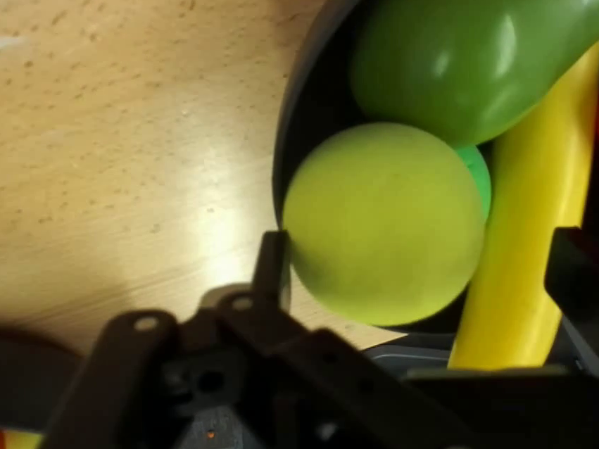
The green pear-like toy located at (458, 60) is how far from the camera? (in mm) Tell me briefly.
149 millimeters from the camera.

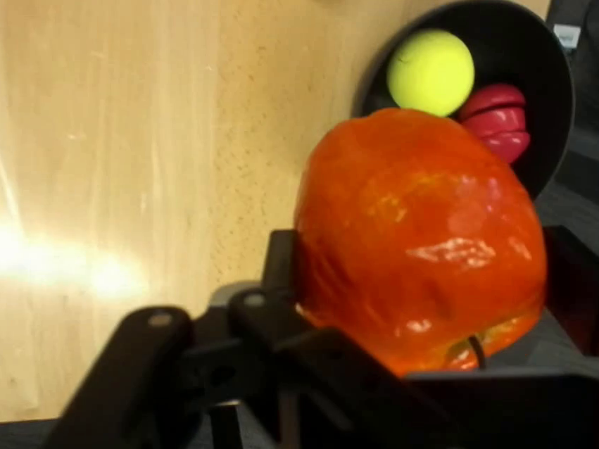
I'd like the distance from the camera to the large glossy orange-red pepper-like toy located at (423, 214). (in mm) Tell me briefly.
Roughly 131 millimeters from the viewpoint.

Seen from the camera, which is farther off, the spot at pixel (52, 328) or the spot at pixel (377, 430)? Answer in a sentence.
My answer is the spot at pixel (52, 328).

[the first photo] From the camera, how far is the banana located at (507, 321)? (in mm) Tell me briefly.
Roughly 198 millimeters.

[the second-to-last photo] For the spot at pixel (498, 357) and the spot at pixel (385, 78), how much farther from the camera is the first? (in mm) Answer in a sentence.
I'd say 41 millimeters.

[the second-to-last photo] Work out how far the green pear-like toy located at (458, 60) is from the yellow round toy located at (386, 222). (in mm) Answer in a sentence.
I'd say 52 millimeters.

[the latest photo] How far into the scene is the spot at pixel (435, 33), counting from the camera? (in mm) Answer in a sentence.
It's roughly 343 millimeters from the lens.

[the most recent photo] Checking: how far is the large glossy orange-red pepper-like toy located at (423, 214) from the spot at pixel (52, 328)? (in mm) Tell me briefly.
Estimated: 366 millimeters.

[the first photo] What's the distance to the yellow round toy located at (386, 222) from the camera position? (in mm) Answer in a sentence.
The yellow round toy located at (386, 222) sits about 145 millimeters away.

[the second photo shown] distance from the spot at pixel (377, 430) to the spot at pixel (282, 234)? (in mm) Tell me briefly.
roughly 91 millimeters

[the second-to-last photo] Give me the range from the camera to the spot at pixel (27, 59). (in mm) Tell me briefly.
187 millimeters from the camera.

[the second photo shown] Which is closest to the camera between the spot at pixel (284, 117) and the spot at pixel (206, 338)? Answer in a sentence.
It looks like the spot at pixel (206, 338) is nearer.

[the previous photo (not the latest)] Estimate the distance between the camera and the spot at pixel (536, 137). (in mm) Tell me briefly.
Maybe 185 millimeters.

